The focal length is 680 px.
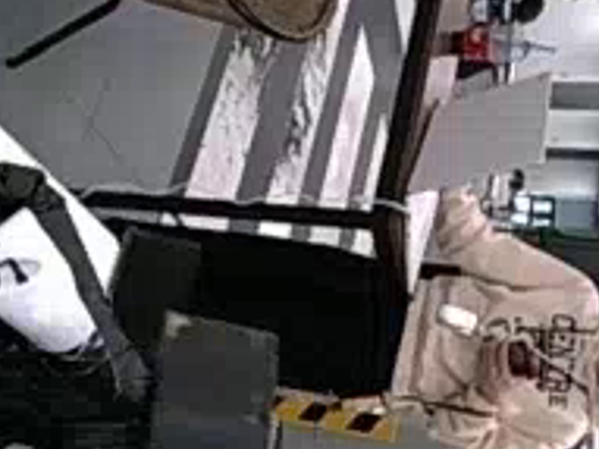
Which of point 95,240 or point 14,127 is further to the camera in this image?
point 14,127

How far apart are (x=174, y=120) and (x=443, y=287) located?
3.782 ft

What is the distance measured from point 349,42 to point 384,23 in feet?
3.212

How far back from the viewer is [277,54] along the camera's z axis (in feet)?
10.817

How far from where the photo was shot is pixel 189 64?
247.2cm

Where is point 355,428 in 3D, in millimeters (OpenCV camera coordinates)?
(204, 756, 2497)

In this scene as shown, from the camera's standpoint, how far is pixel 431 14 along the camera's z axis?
1556 millimetres

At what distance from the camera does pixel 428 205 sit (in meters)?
1.519

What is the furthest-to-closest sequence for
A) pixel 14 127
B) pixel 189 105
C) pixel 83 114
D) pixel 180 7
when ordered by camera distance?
pixel 189 105 → pixel 83 114 → pixel 14 127 → pixel 180 7

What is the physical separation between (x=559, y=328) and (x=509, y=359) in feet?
0.599

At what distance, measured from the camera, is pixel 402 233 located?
1.316 m

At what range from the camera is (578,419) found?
5.367 feet

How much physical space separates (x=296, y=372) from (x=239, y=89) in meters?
1.468

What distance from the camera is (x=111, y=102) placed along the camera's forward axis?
6.624 feet

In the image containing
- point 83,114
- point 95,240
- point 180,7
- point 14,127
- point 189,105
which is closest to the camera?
point 95,240

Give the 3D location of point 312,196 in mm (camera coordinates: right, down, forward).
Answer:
(60, -156, 3917)

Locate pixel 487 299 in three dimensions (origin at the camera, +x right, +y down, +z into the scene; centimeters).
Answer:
(45.2, 18.6, 169.8)

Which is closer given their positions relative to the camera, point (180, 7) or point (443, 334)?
point (180, 7)

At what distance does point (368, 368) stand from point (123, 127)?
3.453 ft

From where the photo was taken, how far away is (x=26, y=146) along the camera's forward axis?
5.525ft

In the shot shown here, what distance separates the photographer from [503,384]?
155.7 centimetres

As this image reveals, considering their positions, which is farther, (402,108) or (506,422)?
(506,422)

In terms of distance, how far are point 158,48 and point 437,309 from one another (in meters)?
1.269
